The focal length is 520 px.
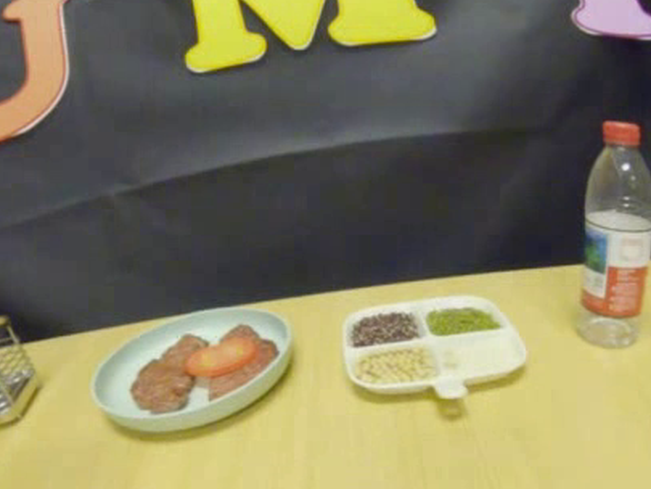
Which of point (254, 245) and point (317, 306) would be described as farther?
point (254, 245)

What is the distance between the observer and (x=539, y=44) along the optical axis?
68.6 centimetres

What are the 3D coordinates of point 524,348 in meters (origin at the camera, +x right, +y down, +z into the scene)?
(0.173, 0.096, 0.418)

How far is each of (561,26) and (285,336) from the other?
26.60 inches

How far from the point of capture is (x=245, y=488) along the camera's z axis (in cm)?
31.4

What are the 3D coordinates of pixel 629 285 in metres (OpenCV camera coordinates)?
(0.267, 0.024, 0.403)

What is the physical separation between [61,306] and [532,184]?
75.0cm

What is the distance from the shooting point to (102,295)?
2.443ft

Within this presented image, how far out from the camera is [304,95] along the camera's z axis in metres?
0.708

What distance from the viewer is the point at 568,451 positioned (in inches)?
11.83

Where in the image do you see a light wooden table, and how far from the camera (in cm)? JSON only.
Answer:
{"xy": [579, 473], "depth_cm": 27.6}

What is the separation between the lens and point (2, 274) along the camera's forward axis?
2.374ft

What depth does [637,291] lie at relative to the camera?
405 millimetres

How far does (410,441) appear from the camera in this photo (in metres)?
0.343

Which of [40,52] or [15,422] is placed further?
[40,52]

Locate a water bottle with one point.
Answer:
[618, 235]

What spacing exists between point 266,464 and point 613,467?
24.8 centimetres

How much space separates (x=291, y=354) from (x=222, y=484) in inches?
7.79

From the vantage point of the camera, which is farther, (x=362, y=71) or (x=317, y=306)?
(x=362, y=71)
